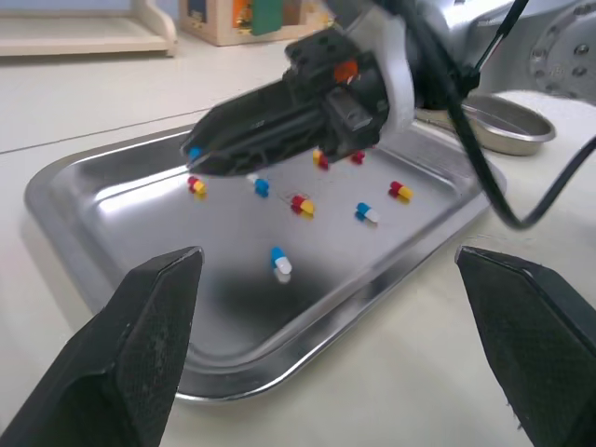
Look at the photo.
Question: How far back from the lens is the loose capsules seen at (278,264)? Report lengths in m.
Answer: 0.218 meters

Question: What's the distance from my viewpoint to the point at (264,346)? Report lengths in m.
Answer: 0.178 meters

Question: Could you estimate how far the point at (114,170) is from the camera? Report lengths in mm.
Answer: 261 millimeters

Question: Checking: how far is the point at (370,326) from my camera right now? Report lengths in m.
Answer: 0.192 meters

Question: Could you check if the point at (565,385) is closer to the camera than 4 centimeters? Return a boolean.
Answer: false

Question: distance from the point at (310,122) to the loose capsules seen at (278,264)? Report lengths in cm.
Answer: 8.6 centimeters

